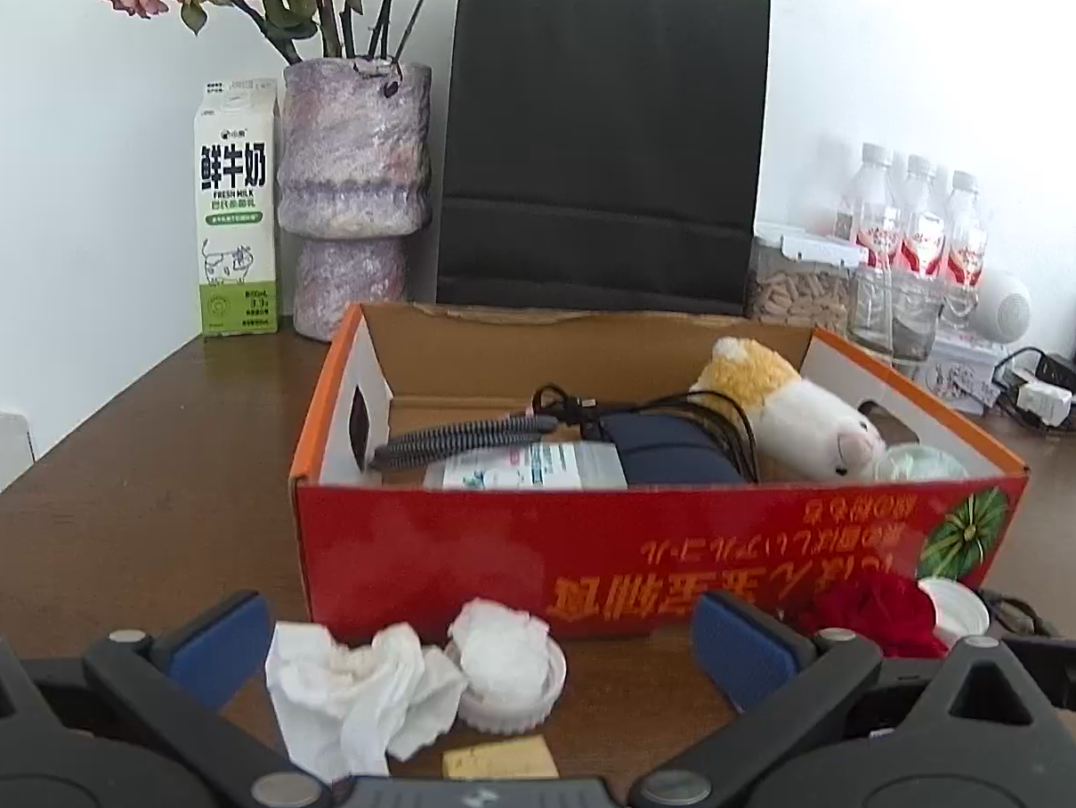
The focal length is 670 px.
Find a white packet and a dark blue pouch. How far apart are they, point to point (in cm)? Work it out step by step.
White packet: at (524, 469), depth: about 27.5 cm
Dark blue pouch: at (675, 450), depth: about 31.8 cm
Gap across the image: about 7.8 cm
Depth gap = 31.8 - 27.5 = 4.3 cm
Total distance = sqrt(gap across the image^2 + depth gap^2) = sqrt(7.8^2 + 4.3^2) = 8.9 cm
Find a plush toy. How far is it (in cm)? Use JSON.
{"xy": [791, 405], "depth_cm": 33.1}
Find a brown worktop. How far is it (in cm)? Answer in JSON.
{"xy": [115, 477], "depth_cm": 33.9}
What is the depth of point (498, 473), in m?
0.273
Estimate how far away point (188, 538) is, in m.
0.293
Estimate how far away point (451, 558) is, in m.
0.219
